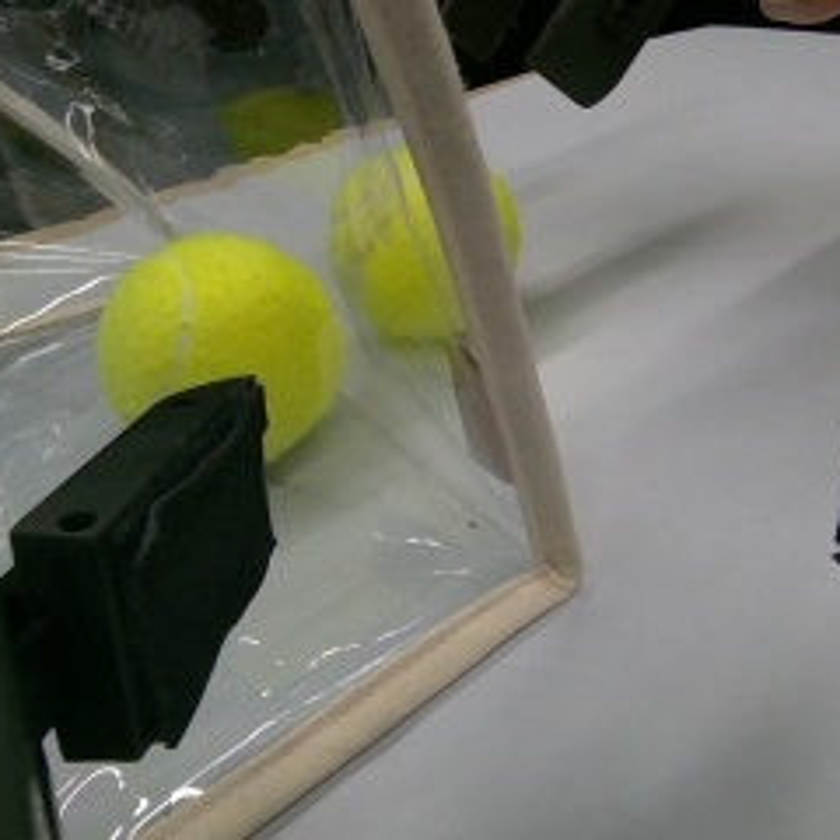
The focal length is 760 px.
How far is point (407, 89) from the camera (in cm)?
11.8
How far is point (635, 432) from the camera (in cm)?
22.8
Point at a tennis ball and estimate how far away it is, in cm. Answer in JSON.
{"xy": [218, 313], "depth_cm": 19.1}
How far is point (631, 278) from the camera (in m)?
0.306
